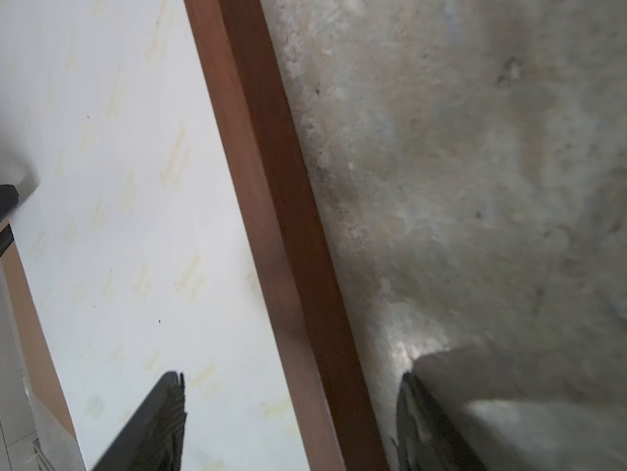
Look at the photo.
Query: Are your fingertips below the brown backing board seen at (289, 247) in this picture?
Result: yes
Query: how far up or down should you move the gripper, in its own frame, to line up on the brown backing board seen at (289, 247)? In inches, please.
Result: 1.0 in up
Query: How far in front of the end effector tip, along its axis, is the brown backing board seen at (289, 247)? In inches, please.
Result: 0.9 in
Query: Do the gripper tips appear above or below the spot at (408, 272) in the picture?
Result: below
